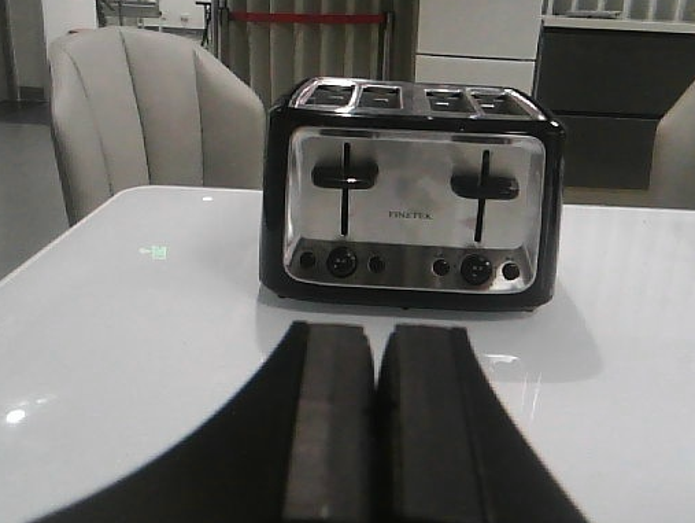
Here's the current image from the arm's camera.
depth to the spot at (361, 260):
58.0 cm.
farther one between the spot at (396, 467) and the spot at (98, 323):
The spot at (98, 323).
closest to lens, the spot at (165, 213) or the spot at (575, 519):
The spot at (575, 519).
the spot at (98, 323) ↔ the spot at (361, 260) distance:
22.3 cm.
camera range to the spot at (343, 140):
54.6 cm.
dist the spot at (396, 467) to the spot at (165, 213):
80.0 cm.
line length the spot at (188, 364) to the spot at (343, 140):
21.2 cm.
